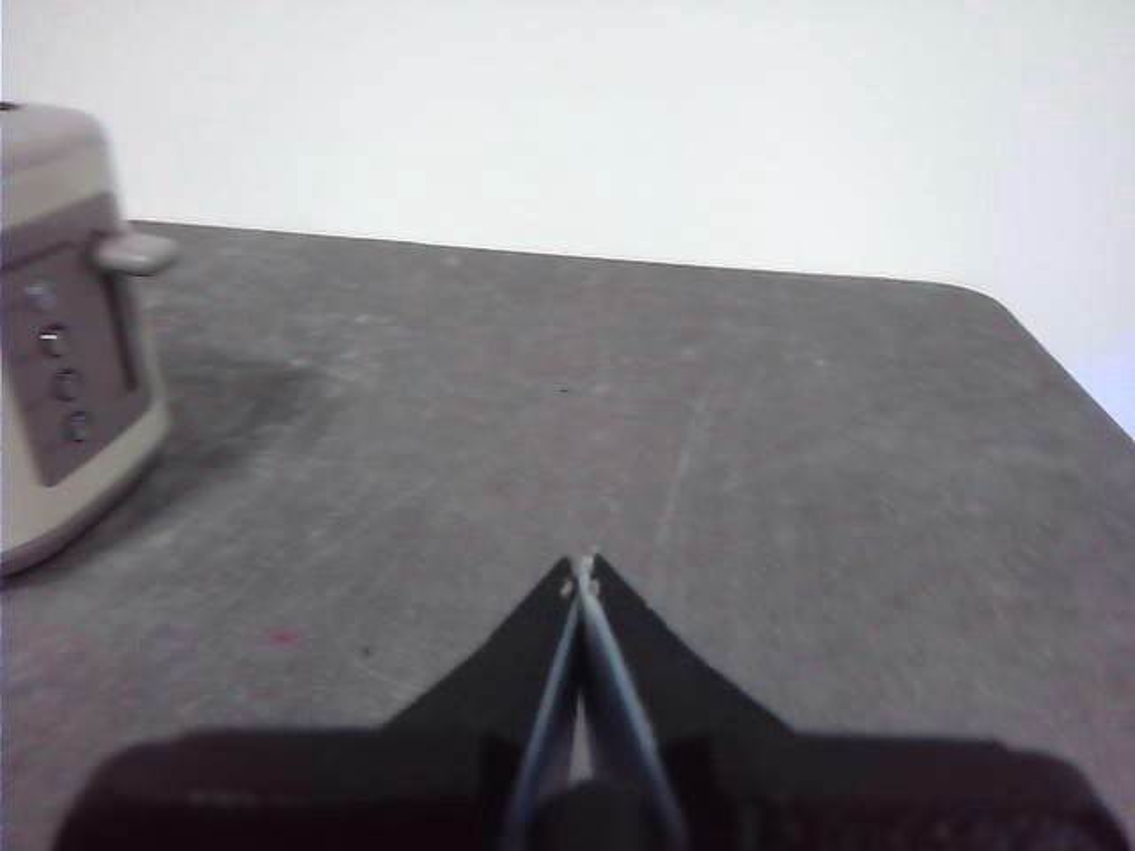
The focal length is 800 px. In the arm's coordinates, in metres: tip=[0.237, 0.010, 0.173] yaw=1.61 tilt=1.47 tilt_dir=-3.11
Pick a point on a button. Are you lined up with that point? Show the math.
Button: at (54, 337)
Going straight down, the gripper lands: below the picture
Gap right in the picture: about -0.215 m
Gap up in the picture: about 0.218 m
Picture right, in the arm's axes = (cos(yaw), sin(yaw)) = (cos(1.61), sin(1.61)) = (-0.039, 0.999)
Picture up, in the arm's axes = (-sin(yaw), cos(yaw)) = (-0.999, -0.039)
Move = gap right * picture right + gap up * picture up = -0.215 * (-0.039, 0.999) + 0.218 * (-0.999, -0.039) = (-0.209, -0.223) m
New position = tip + move = (0.237, 0.010) + (-0.209, -0.223) = (0.028, -0.213) m
Distance to move = sqrt((-0.209)^2 + (-0.223)^2) = 0.306 m
Lined up (within 0.02 m)? 0.306 >= 0.02, so no
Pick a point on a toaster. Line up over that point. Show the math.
Toaster: at (84, 415)
Going straight down, the gripper lands: below the picture
Gap right in the picture: about -0.211 m
Gap up in the picture: about 0.221 m
Picture right, in the arm's axes = (cos(yaw), sin(yaw)) = (cos(1.61), sin(1.61)) = (-0.039, 0.999)
Picture up, in the arm's axes = (-sin(yaw), cos(yaw)) = (-0.999, -0.039)
Move = gap right * picture right + gap up * picture up = -0.211 * (-0.039, 0.999) + 0.221 * (-0.999, -0.039) = (-0.213, -0.219) m
New position = tip + move = (0.237, 0.010) + (-0.213, -0.219) = (0.024, -0.209) m
Distance to move = sqrt((-0.213)^2 + (-0.219)^2) = 0.305 m
Already lined up (within 0.02 m)? 0.305 >= 0.02, so no
